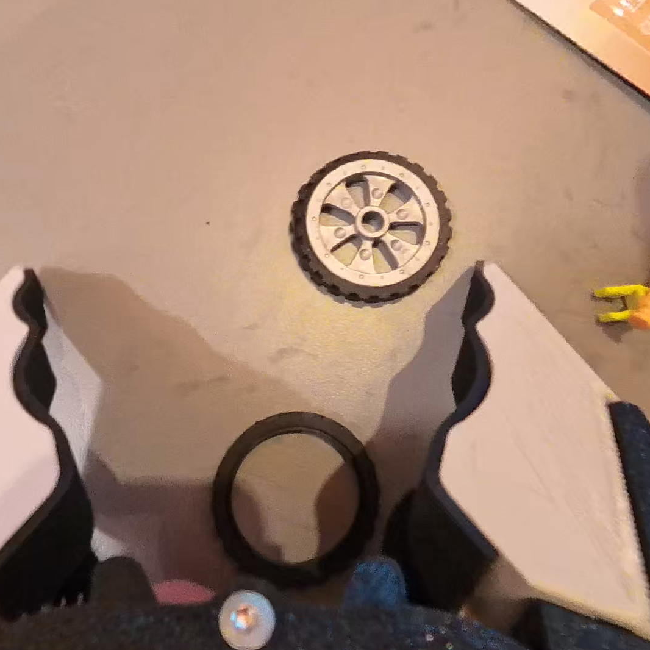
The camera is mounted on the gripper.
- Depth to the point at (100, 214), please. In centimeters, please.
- 14.2cm.
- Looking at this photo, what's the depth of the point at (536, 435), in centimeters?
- 8.3cm.
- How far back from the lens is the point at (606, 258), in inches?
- 6.2in.
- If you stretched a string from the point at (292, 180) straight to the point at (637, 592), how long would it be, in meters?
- 0.124m.
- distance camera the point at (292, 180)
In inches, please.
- 5.9in.
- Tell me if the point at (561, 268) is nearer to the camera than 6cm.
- No.
